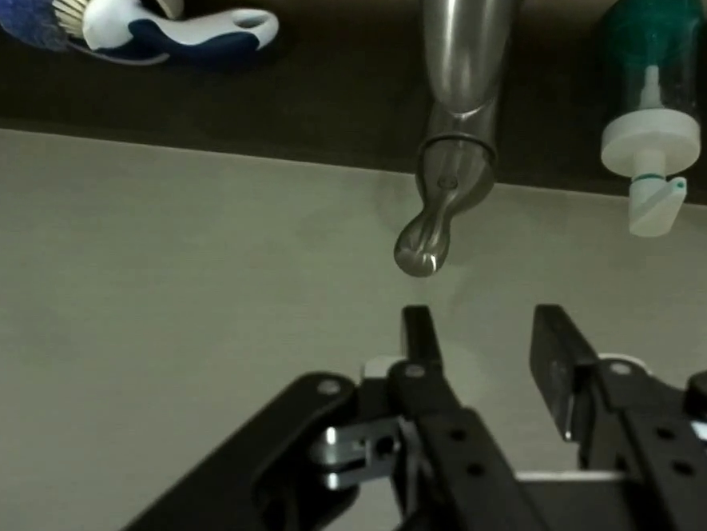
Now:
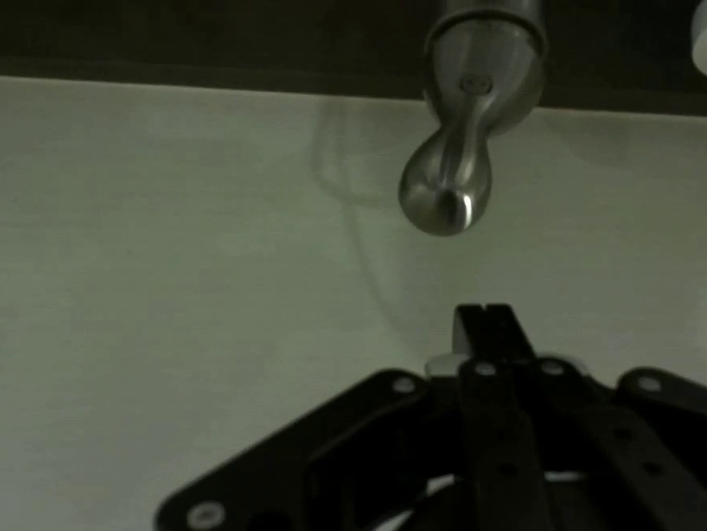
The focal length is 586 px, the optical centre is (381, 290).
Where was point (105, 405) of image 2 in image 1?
[167, 394]
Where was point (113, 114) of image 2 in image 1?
[189, 173]
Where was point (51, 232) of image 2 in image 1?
[135, 259]
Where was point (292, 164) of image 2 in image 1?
[321, 216]
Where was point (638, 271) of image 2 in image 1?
[575, 306]
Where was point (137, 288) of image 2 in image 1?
[197, 304]
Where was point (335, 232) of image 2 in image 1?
[351, 268]
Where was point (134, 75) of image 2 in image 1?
[207, 146]
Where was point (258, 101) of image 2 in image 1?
[298, 169]
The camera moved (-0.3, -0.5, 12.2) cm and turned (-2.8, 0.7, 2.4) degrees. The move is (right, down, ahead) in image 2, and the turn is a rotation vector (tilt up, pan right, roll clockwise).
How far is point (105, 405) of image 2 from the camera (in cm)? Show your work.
Same point in image 1: (167, 394)
Lens distortion: small
Corrected for the turn = (167, 394) rotated by (2.8, -0.7, -2.4) degrees = (164, 374)
Disparity in x = 164 - 105 = 59 px
Pixels from centre = 164 - 381 = -217 px
Depth = (focal length * move right - pixels from centre * move ahead) / disparity = (586 * (-0.3) - (-217) * 12.2) / 59 = (-175.8 - (-2647.4)) / 59 = 2471.6 / 59 = 41.9 cm
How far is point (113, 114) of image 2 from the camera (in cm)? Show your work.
Same point in image 1: (189, 173)
Lens distortion: small
Corrected for the turn = (189, 173) rotated by (2.8, -0.7, -2.4) degrees = (174, 151)
Disparity in x = 174 - 113 = 61 px
Pixels from centre = 174 - 381 = -207 px
Depth = (focal length * move right - pixels from centre * move ahead) / disparity = (586 * (-0.3) - (-207) * 12.2) / 61 = (-175.8 - (-2525.4)) / 61 = 2349.6 / 61 = 38.5 cm
